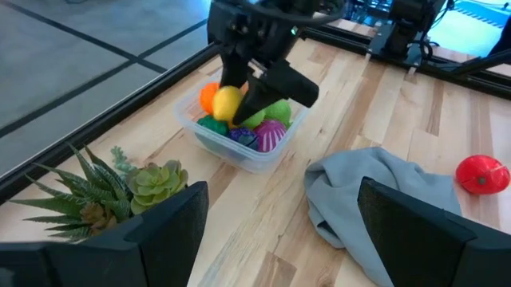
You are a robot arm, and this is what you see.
Q1. Am I, at my fingertips, closer than 0.2 m to the red toy apple at pixel (x=483, y=176)? Answer yes or no.
A1. no

Q2. Need the left-right offset of the yellow lemon at pixel (x=227, y=96) wrt the fingertips. Round it.
A2. 0.05 m to the left

Q3. Tell me how far into the scene the grey cloth at pixel (x=334, y=174) sits, measured from the camera. Round it.
A3. 0.33 m

